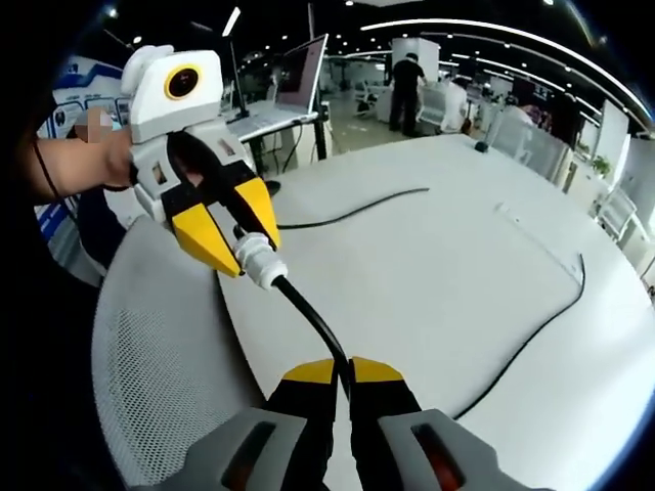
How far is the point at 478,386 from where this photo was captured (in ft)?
0.597

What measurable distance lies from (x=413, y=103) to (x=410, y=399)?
3.595 meters

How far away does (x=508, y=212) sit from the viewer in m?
0.405

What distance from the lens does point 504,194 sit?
18.11 inches

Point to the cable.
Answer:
(310, 313)

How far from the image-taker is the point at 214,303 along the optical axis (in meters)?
0.299

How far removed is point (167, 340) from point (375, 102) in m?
4.565

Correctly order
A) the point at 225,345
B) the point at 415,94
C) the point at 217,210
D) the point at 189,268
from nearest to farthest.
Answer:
the point at 225,345, the point at 189,268, the point at 217,210, the point at 415,94

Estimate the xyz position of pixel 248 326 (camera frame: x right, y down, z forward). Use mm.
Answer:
(-118, 98, 265)

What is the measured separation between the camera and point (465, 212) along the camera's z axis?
40.7cm

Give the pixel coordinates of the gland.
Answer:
(260, 263)

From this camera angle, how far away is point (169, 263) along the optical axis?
0.838 ft

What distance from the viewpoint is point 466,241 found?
34.5 centimetres

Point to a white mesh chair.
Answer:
[164, 358]

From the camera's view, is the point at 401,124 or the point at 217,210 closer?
the point at 217,210

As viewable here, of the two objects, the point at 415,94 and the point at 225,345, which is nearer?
the point at 225,345

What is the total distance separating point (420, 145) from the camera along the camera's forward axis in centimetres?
69.4

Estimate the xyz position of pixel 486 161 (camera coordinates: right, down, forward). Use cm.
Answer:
(57.4, -35.6, 62.6)

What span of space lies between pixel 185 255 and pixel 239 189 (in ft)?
0.870

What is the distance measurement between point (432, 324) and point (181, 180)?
0.295m
